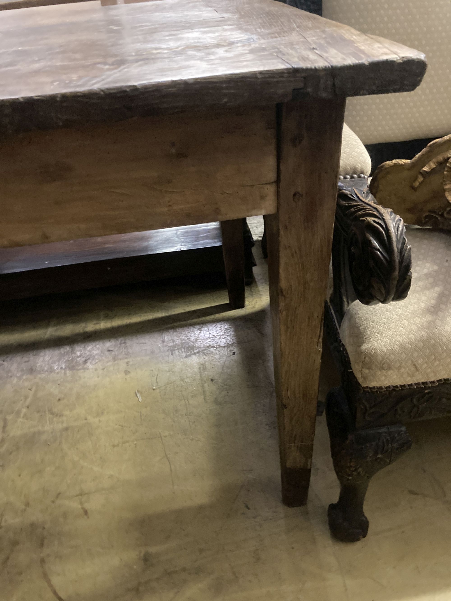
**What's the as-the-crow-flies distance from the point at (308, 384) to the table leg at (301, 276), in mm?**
248 mm

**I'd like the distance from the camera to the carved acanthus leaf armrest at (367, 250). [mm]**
905 mm

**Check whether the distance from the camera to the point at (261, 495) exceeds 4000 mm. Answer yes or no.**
No

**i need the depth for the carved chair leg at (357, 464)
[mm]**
1115 mm

